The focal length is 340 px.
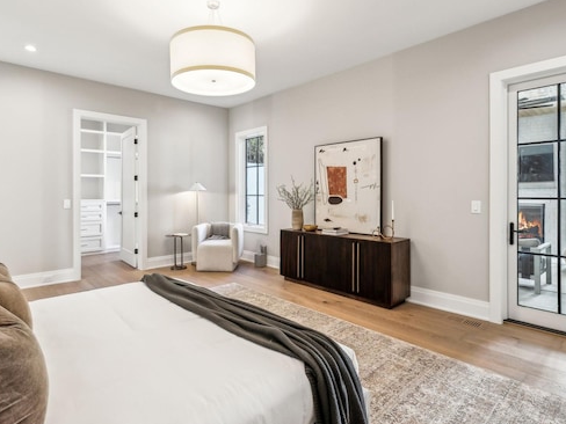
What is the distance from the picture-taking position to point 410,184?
12.9ft

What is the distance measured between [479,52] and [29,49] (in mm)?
4738

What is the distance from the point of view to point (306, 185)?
4991 mm

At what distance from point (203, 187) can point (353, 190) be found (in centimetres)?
281

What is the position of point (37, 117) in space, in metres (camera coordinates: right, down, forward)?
(-3.20, -1.23, 4.20)

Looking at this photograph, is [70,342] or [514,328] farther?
[514,328]

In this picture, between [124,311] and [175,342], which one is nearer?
[175,342]

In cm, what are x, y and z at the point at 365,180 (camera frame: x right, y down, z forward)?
(101, -39, 422)

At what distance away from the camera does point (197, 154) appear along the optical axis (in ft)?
19.5

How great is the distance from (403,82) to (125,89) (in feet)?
12.9

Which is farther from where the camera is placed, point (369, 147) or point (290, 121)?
point (290, 121)

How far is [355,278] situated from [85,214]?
560 cm

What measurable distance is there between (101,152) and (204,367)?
260 inches

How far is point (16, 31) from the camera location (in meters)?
3.21

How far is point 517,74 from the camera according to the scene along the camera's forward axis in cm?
314

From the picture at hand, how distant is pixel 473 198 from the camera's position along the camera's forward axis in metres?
3.46

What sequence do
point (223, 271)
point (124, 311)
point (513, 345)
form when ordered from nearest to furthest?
point (124, 311) < point (513, 345) < point (223, 271)

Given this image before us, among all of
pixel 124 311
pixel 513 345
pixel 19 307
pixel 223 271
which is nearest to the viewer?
pixel 19 307

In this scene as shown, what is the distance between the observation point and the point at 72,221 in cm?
453

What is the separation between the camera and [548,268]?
3158 millimetres

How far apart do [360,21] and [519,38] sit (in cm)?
141

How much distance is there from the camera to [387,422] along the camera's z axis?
1.85m

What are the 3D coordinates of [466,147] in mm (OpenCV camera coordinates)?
(1817, -641, 3481)
